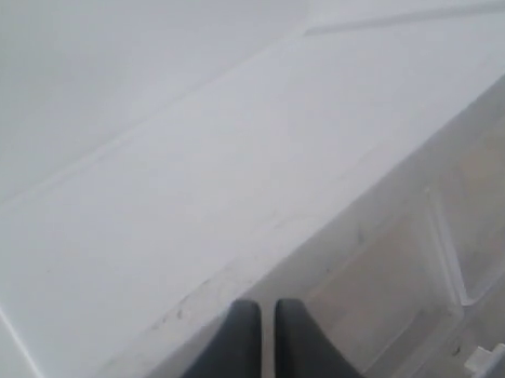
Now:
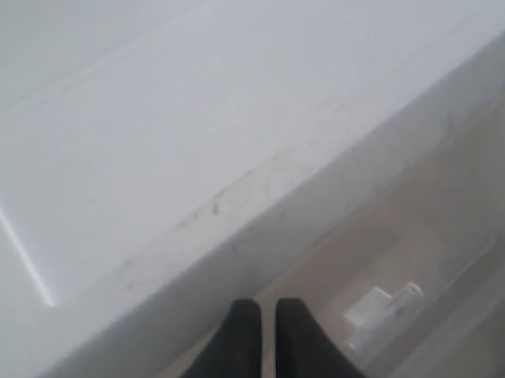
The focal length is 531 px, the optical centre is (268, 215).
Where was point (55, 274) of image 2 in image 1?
[52, 369]
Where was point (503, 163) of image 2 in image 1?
[414, 256]
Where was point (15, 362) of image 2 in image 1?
out of view
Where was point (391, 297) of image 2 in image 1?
hidden
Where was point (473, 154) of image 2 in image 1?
[387, 252]
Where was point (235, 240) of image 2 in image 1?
[194, 340]
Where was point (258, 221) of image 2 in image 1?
[212, 324]
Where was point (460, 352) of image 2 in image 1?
out of view
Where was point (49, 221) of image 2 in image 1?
[43, 319]
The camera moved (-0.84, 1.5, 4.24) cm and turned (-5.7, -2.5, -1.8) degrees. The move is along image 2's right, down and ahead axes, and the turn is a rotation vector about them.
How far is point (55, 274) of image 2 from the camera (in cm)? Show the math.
In image 1: (52, 369)
Lens distortion: small
Corrected for the turn = (52, 369) rotated by (5.7, 2.5, 1.8) degrees = (79, 305)
Disparity in y = 305 - 274 = 31 px
Pixels from centre = 305 - 215 = 90 px
Depth = (focal length · move down - pixels from centre · move ahead) / disparity = (531 · 1.5 - 90 · 4.24) / 31 = (796.5 - 381.6) / 31 = 414.9 / 31 = 13.4 cm
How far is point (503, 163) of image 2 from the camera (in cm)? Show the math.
In image 1: (414, 256)
Lens distortion: small
Corrected for the turn = (414, 256) rotated by (5.7, 2.5, 1.8) degrees = (438, 208)
Disparity in x = 438 - 503 = -65 px
Pixels from centre = 438 - 268 = 170 px
Depth = (focal length · move right - pixels from centre · move ahead) / disparity = (531 · (-0.84) - 170 · 4.24) / (-65) = (-446.04 - 720.8) / (-65) = -1166.84 / (-65) = 18.0 cm
